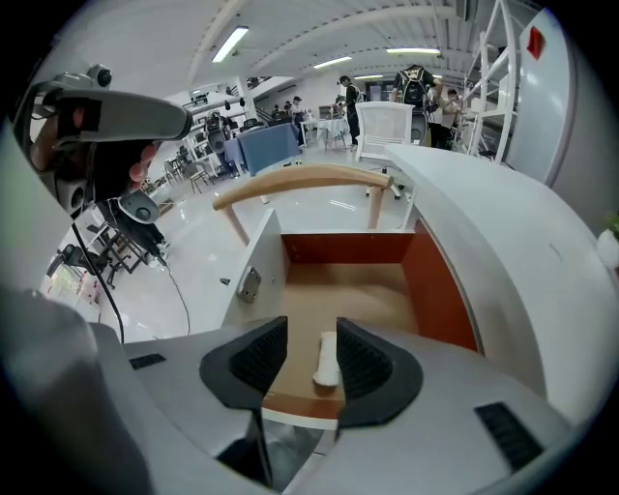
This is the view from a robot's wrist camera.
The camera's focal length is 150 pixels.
The 3D distance between pixel (338,225) and pixel (186,224) comes to 217 centimeters.
Looking through the camera, pixel (237,142) is about 113 centimeters away.
The real-world distance between pixel (307,265) and pixel (237,142) is approximately 146 centimeters.
The distance between the camera and pixel (338,225) comes out to 120 centimeters.
The distance from the camera to pixel (186,224) is 177 centimeters.
The distance from the camera to pixel (335,236) is 28 centimeters.
The z-distance from the camera to pixel (184,207) is 229 centimeters.
